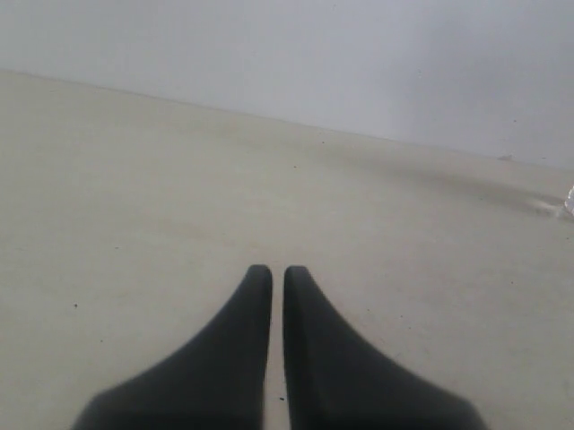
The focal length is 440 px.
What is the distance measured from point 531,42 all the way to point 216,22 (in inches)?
16.12

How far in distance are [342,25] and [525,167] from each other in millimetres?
358

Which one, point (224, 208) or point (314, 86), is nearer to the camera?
point (224, 208)

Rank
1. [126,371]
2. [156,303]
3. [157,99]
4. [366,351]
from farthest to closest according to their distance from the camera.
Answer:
[157,99], [156,303], [126,371], [366,351]

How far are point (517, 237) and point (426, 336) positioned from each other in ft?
0.733

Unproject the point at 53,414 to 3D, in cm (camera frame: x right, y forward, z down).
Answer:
(-13.3, 25.5, 12.6)

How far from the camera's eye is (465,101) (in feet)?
2.064

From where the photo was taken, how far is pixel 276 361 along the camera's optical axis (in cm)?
31.4

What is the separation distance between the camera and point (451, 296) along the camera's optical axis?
15.86 inches

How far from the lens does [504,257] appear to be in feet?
1.542

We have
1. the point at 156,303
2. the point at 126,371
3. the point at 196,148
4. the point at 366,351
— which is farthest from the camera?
the point at 196,148

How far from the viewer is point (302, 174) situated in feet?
1.781

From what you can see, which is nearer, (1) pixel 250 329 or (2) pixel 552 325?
(1) pixel 250 329

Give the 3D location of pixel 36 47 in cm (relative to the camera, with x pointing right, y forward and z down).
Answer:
(-34.5, 61.8, -20.4)

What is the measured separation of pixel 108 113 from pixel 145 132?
0.220 ft

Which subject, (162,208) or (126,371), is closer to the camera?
(126,371)

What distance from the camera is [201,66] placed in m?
0.620

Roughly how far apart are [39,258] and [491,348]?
0.366m

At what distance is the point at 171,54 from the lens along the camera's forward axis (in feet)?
2.008

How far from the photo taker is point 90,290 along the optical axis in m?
0.333

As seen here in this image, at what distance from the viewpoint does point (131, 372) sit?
0.935ft

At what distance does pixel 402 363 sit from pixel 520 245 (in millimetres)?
249

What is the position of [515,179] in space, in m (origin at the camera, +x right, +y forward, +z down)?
(0.329, 0.637, -0.022)
